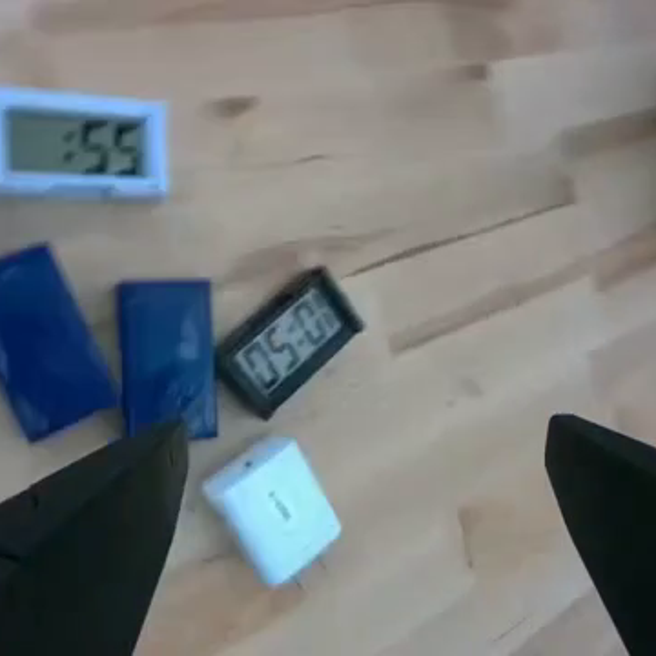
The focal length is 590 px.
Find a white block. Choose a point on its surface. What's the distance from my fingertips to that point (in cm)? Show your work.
Where the fingertips would meet: at (371, 436), depth ≈ 11.0 cm
White block: at (272, 514), depth ≈ 21.9 cm
Forward = object depth - fingertip depth = 21.9 - 11.0 = 10.9 cm
Right of the fingertips ≈ -2.7 cm
Down from the fingertips ≈ 4.8 cm
Total distance = √(forward² + right² + down²) = √(10.9² + (-2.7)² + 4.8²) = 12.2 cm
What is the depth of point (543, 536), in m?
0.328
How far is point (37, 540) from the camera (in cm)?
6.1
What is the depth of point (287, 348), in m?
0.241
